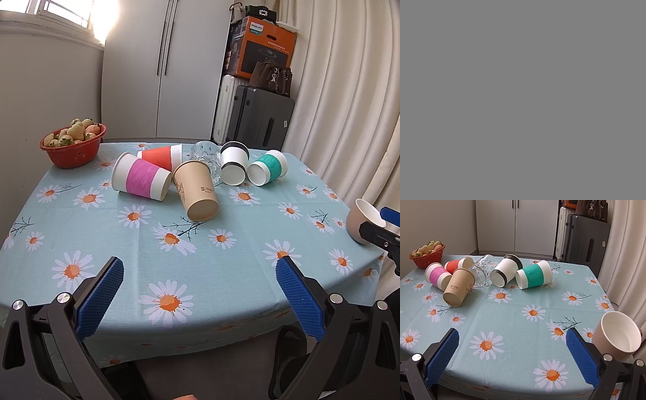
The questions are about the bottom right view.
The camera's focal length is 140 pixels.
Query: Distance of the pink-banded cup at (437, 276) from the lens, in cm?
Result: Approximately 33.2 centimetres.
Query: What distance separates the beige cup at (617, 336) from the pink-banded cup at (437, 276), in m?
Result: Approximately 0.481 metres.
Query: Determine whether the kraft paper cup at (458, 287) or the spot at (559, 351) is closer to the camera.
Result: The spot at (559, 351).
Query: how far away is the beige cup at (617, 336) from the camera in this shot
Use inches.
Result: Approximately 8.8 inches.
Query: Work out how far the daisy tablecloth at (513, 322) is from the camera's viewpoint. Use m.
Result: Approximately 0.294 metres.
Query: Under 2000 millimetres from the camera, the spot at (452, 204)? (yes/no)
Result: Yes.
